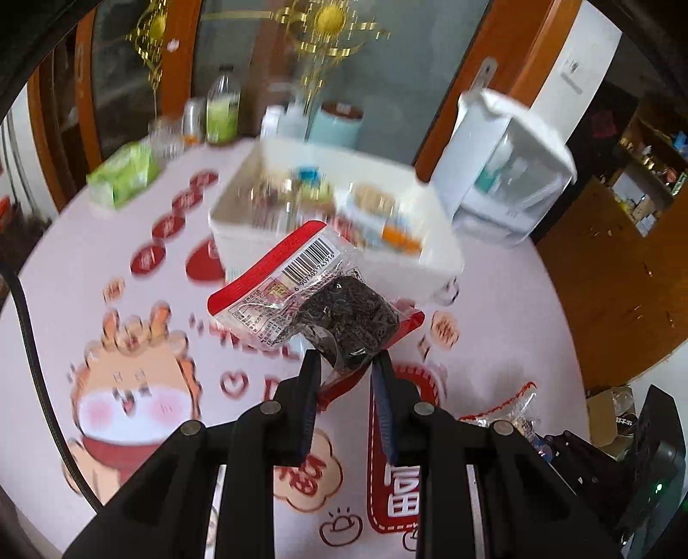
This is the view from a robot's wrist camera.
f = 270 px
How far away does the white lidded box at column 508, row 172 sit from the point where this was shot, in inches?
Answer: 16.3
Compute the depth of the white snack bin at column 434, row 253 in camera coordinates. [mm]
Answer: 385
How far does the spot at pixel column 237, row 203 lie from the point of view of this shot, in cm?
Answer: 32.8
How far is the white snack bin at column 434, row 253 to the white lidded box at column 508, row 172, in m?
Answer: 0.263
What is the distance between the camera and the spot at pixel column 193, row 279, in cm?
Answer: 30.5
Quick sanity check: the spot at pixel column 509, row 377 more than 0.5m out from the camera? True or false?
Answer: False
